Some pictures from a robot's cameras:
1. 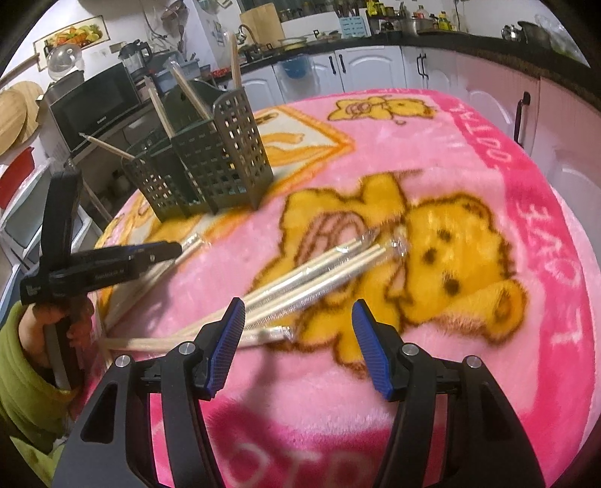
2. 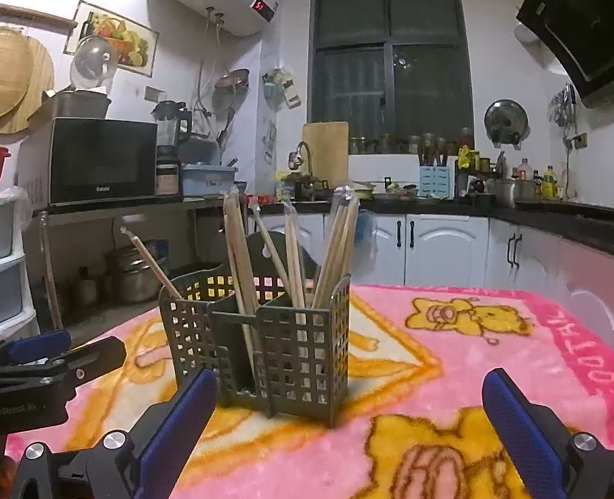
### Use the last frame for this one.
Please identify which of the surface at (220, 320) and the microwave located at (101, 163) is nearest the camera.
surface at (220, 320)

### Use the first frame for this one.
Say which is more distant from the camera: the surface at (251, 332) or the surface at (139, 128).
surface at (139, 128)

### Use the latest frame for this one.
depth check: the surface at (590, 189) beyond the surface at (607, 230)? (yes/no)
yes

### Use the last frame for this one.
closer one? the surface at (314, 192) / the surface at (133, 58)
surface at (133, 58)

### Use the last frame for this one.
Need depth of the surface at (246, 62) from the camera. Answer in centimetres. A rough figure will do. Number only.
195

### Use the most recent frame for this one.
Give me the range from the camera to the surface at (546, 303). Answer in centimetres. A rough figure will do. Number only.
51

